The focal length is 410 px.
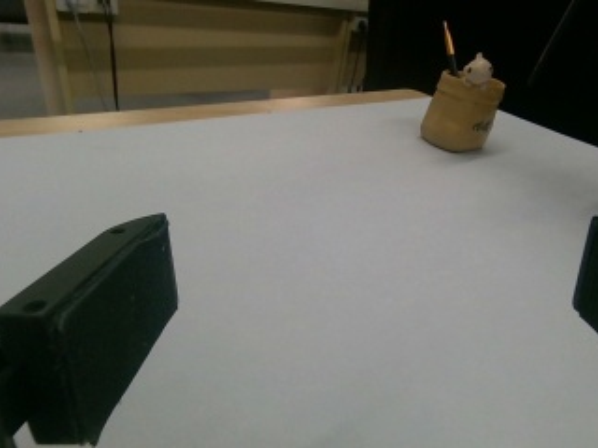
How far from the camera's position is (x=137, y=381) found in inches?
6.99

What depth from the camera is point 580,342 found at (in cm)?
22.2

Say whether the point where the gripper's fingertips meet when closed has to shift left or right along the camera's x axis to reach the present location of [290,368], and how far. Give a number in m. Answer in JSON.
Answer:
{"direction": "left", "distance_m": 0.023}

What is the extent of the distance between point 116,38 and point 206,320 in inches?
59.01

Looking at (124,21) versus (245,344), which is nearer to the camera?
(245,344)

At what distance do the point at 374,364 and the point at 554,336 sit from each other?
4.51 inches

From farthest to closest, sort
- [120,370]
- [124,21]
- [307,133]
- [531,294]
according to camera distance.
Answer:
[124,21] → [307,133] → [531,294] → [120,370]

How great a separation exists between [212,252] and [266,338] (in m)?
0.075

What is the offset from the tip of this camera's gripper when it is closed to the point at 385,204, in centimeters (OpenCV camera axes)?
(5.4, -2.4, 22.2)

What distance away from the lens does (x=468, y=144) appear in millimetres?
448

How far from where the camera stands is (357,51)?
1933 mm

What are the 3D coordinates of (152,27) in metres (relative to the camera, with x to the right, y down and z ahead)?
(-0.509, -0.691, 1.458)

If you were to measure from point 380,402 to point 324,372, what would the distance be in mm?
29

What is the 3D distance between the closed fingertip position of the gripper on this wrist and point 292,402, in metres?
0.097

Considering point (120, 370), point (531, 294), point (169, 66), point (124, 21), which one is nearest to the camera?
point (120, 370)

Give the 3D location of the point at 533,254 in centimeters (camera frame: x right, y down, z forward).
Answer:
(18.0, 2.4, 29.6)

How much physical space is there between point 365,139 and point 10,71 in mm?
2837

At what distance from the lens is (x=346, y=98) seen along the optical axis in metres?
0.646

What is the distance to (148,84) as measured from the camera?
155.5 cm

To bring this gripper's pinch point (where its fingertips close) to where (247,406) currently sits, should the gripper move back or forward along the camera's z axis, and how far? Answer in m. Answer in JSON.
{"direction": "forward", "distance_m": 0.061}

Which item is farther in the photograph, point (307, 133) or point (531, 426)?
point (307, 133)

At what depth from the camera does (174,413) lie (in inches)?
6.58

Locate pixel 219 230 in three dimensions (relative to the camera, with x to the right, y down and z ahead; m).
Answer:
(-0.052, 0.004, 0.277)

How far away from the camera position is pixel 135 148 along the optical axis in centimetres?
36.5

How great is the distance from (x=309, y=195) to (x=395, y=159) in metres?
0.133

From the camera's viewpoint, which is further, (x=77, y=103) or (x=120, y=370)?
(x=77, y=103)

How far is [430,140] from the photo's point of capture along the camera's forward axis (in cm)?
46.1
